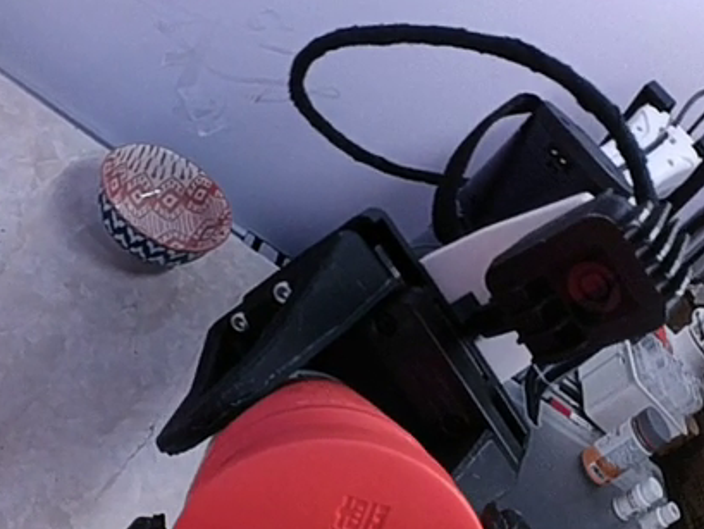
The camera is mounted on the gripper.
The surface at (692,395) is at a depth of 29.2 in.
The surface at (460,357) is at a depth of 7.3 in.
The surface at (83,152) is at a depth of 20.3 in.
